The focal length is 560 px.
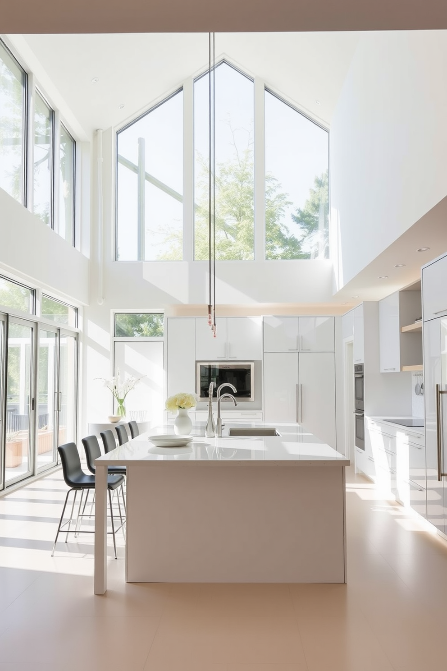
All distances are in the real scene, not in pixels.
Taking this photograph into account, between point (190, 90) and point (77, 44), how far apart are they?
2.59 meters

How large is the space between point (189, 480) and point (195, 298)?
5.43m

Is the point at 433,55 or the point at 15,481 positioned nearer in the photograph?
the point at 433,55

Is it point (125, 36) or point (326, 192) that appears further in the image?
point (326, 192)

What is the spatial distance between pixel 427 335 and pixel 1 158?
4.54m

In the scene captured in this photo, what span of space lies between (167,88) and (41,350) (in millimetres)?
4727

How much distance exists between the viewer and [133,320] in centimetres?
891

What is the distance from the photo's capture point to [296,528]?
3.41 meters

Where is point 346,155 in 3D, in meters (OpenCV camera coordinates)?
(1.58, -2.32, 7.25)

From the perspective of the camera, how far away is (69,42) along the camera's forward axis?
667 centimetres

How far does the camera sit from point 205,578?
3.38m

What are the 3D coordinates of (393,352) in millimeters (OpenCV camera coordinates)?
(1830, 187, 6074)

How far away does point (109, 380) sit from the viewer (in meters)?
8.53

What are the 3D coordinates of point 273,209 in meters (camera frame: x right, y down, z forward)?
(0.80, -2.00, 8.95)

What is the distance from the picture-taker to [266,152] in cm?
902

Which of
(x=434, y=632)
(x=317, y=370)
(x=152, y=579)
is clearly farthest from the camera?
(x=317, y=370)

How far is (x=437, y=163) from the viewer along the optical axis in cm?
389

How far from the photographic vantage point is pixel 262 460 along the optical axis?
316cm

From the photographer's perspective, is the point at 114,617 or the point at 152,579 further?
the point at 152,579

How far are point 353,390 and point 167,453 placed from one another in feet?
16.4

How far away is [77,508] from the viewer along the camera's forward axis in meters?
5.38

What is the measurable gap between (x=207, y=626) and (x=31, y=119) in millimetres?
5917

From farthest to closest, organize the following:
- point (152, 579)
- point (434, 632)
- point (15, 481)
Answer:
point (15, 481) > point (152, 579) > point (434, 632)
